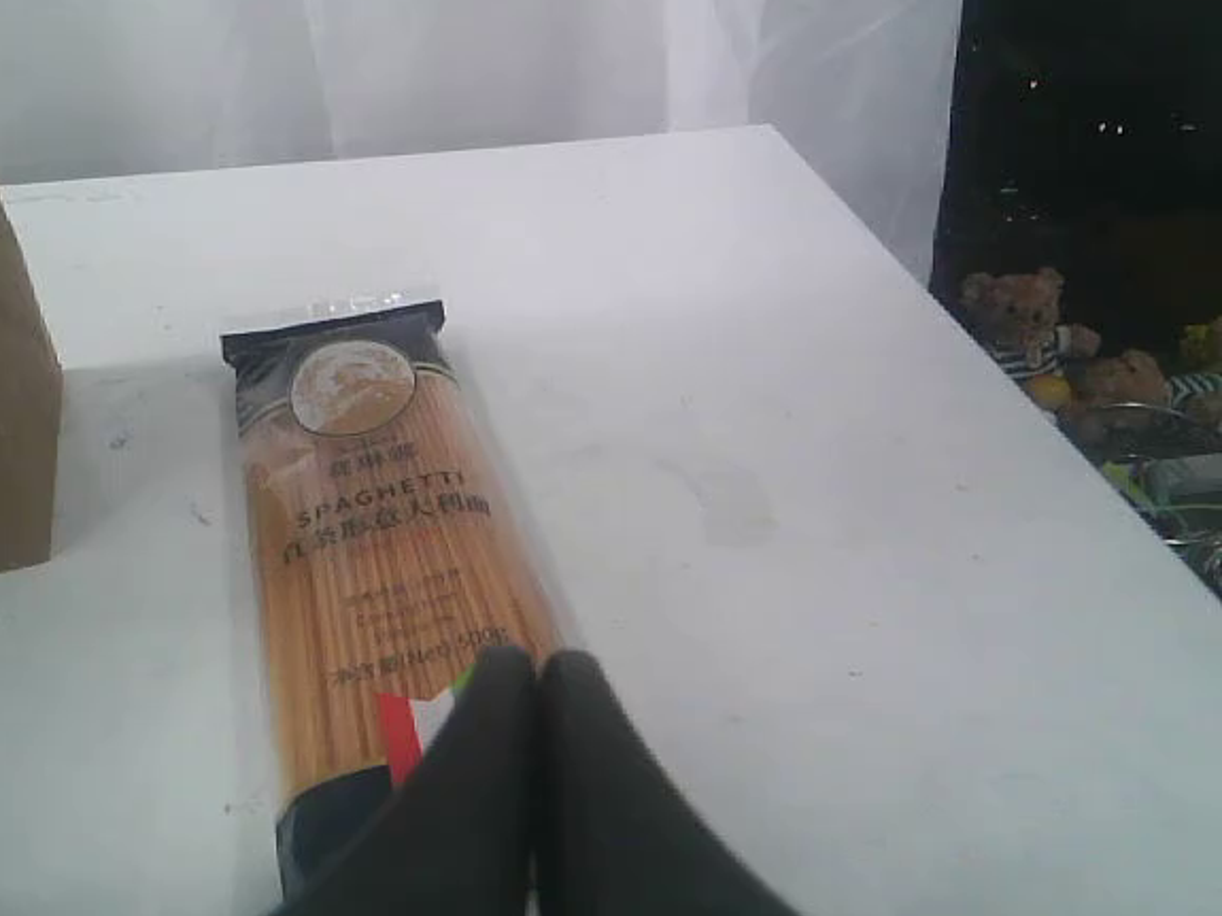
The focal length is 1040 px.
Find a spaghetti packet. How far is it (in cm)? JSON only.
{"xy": [372, 560], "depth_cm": 33.6}
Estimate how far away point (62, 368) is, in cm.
49.8
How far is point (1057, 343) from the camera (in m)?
1.516
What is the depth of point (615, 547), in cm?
38.0
